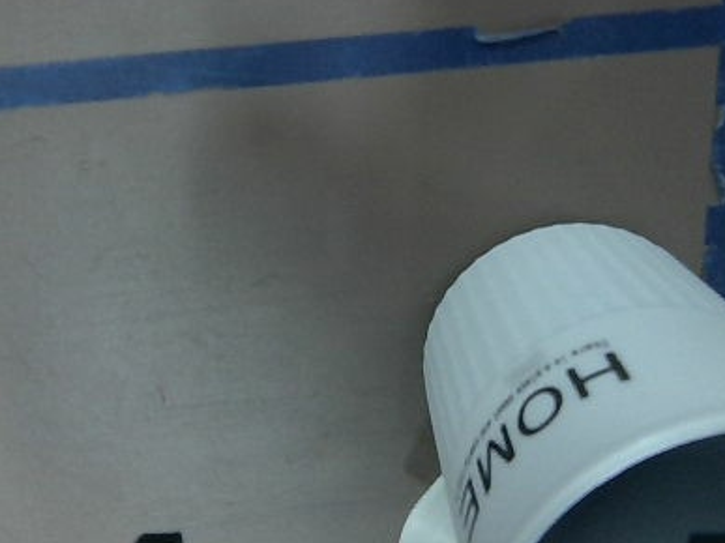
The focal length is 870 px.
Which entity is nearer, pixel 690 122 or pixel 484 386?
pixel 484 386

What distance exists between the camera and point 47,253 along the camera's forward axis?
21.5cm

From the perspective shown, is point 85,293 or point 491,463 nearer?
point 491,463

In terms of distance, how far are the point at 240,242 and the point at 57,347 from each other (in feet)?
0.183

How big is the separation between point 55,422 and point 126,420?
0.019 meters

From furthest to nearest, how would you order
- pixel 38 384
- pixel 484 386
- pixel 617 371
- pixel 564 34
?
pixel 38 384 → pixel 564 34 → pixel 484 386 → pixel 617 371

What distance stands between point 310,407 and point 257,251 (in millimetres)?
48

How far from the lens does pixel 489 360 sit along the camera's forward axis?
0.184 metres

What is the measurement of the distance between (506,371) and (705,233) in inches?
3.31

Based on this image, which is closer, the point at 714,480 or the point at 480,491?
the point at 480,491

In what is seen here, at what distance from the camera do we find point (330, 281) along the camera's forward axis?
8.81 inches

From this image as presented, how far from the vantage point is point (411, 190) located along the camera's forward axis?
0.215m

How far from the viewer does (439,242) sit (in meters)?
0.222

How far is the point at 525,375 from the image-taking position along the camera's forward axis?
16.9 cm

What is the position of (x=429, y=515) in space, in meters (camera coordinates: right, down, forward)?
(0.020, 0.071, 0.256)

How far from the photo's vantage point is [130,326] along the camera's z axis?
0.735ft

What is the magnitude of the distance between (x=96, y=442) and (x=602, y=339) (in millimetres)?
142

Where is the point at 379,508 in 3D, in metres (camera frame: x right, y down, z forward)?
(0.005, 0.068, 0.253)

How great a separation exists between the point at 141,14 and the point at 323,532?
0.152 meters

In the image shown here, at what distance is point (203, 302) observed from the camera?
0.731 ft

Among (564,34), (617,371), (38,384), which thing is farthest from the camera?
(38,384)

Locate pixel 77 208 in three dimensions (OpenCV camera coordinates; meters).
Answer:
(-0.069, -0.015, 0.211)

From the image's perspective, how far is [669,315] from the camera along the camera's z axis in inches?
6.70
